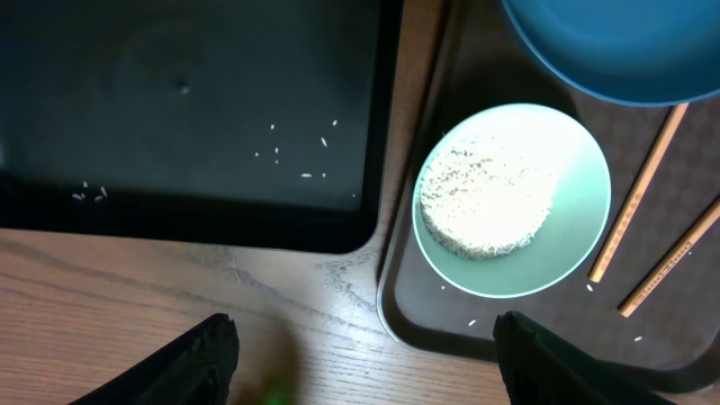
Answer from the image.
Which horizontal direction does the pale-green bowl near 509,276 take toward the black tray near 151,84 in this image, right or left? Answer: left
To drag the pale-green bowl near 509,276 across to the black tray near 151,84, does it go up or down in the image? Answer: up
